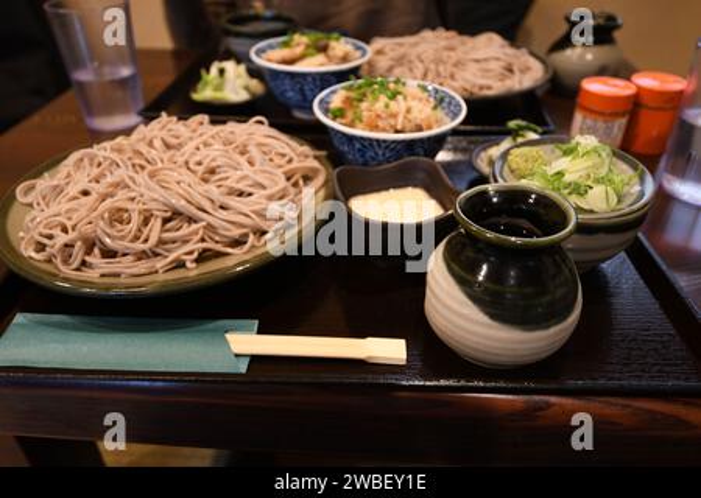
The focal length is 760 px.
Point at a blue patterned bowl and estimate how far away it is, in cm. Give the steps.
Position in the image: (387, 140)
Endpoints: (331, 137), (461, 122)
Size in the image = sqrt((461 - 331)^2 + (137 - 122)^2) = 131 px
Physical size ≈ 9.9 cm
Distance = focal length * physical size / size in the image = 760 * 9.9 / 131 = 57.4 cm
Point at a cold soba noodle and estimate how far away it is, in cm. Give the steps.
Position in the image: (165, 196)
Endpoints: (22, 231), (318, 162)
Size in the image = sqrt((318 - 22)^2 + (231 - 162)^2) = 304 px
Physical size ≈ 20.5 cm
Distance = focal length * physical size / size in the image = 760 * 20.5 / 304 = 51.2 cm
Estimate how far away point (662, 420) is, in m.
0.417
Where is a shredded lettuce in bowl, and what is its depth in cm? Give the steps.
Position in the image: (577, 173)
Endpoints: (508, 156), (639, 187)
Size in the image = sqrt((639 - 508)^2 + (187 - 156)^2) = 135 px
Physical size ≈ 8.5 cm
Distance = focal length * physical size / size in the image = 760 * 8.5 / 135 = 47.9 cm
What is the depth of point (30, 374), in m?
0.429
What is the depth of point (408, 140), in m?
0.560
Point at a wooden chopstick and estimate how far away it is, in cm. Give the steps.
Position in the image: (320, 347)
Endpoints: (226, 340), (405, 352)
Size in the image = sqrt((405 - 226)^2 + (352 - 340)^2) = 179 px
Physical size ≈ 10.4 cm
Distance = focal length * physical size / size in the image = 760 * 10.4 / 179 = 44.2 cm
